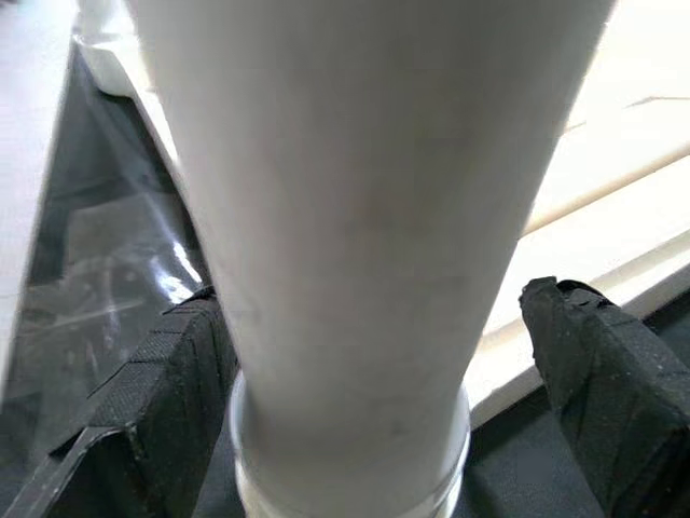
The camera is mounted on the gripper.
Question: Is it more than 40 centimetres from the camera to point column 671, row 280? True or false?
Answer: False.

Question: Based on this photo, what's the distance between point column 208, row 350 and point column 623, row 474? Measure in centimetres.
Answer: 7.0 centimetres.

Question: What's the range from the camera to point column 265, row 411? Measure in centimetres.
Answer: 7.0 centimetres.

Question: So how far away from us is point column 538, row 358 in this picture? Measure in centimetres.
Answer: 9.2 centimetres.

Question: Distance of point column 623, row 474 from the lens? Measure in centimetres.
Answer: 6.6 centimetres.

